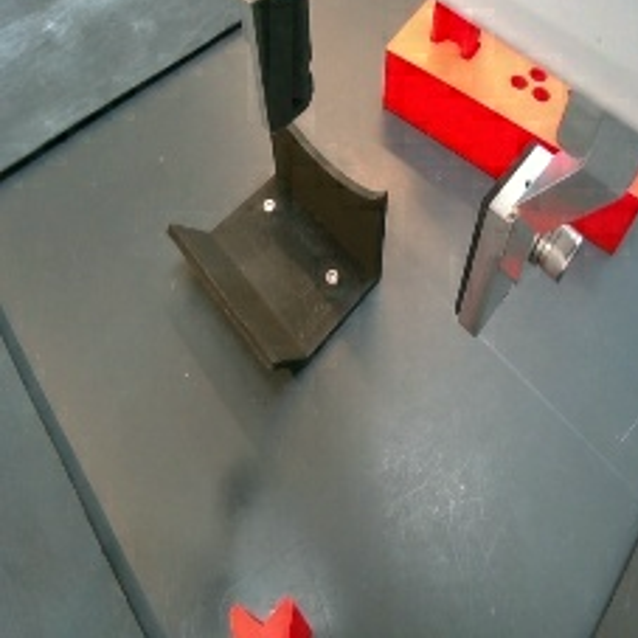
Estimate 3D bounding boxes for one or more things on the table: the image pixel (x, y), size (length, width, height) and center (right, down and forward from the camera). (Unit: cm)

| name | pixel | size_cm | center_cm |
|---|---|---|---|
| black plastic bracket | [290, 262] | [11.7, 10.7, 5.9] | [-3.1, -4.8, 32.3] |

